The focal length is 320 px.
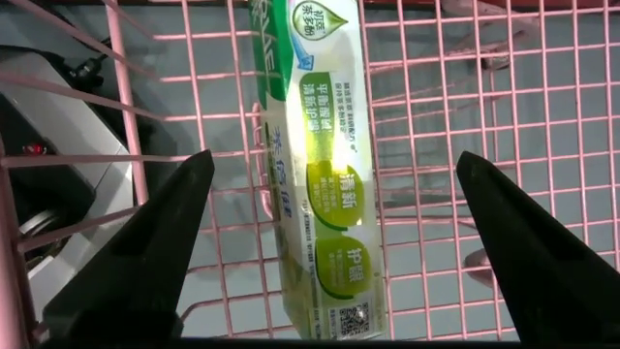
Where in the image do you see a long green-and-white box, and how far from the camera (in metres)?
(339,242), 0.142 metres

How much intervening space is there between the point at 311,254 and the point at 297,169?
0.038 m

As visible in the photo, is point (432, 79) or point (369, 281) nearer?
point (369, 281)

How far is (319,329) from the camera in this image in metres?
0.143

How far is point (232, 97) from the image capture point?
0.790m

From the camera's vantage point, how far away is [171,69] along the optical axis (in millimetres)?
780

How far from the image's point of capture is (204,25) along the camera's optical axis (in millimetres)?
772

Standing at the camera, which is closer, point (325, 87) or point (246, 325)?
point (325, 87)

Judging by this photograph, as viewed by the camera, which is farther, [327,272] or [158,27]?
[158,27]

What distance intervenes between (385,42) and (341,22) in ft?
2.342

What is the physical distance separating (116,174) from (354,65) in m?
0.530

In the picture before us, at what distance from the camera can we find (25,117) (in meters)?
0.546

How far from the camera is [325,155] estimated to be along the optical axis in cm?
14.2

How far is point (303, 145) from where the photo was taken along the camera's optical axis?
14.0 centimetres

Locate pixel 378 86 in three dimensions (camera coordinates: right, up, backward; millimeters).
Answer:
(186, 218, -780)

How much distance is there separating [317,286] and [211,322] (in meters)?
0.769

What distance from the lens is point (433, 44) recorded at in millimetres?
780

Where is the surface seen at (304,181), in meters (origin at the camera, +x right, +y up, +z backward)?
(0.001, -0.003, -0.140)
